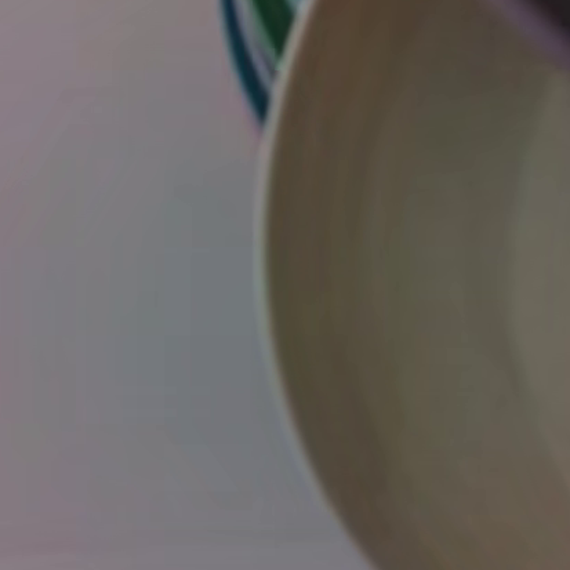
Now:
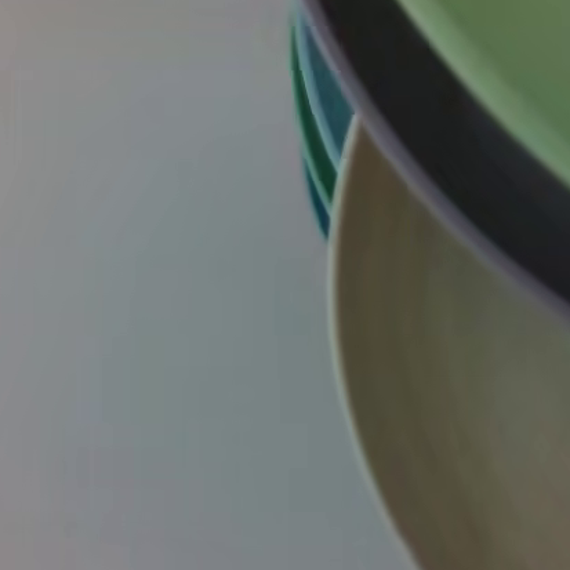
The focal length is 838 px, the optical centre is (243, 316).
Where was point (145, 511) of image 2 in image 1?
[11, 350]
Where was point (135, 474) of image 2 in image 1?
[4, 310]
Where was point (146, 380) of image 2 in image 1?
[24, 211]
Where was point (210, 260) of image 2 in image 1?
[106, 86]
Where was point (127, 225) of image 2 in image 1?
[16, 36]
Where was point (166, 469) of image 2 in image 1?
[38, 309]
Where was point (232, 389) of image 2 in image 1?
[118, 231]
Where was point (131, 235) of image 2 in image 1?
[20, 47]
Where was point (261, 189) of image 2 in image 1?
[169, 14]
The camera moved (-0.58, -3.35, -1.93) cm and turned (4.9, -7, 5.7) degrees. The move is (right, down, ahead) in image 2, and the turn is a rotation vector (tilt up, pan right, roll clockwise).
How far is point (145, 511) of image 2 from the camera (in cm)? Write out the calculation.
In image 1: (11, 350)
Lens distortion: small
Without the rotation = (11, 350) rotated by (-4.9, 7, -5.7) degrees = (125, 438)
Shift in y = 438 − 511 = -73 px
Pixels from centre = 438 − 316 = 122 px
Depth = (focal length × move down − pixels from centre × move ahead) ÷ shift = (838 × (-3.35) − 122 × (-1.93)) ÷ (-73) = (-2807.3 − (-235.46)) ÷ (-73) = -2571.84 ÷ (-73) = 35.2 cm
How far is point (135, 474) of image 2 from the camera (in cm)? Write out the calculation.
In image 1: (4, 310)
Lens distortion: small
Without the rotation = (4, 310) rotated by (-4.9, 7, -5.7) degrees = (115, 399)
Shift in y = 399 − 474 = -75 px
Pixels from centre = 399 − 316 = 83 px
Depth = (focal length × move down − pixels from centre × move ahead) ÷ shift = (838 × (-3.35) − 83 × (-1.93)) ÷ (-75) = (-2807.3 − (-160.19)) ÷ (-75) = -2647.11 ÷ (-75) = 35.3 cm
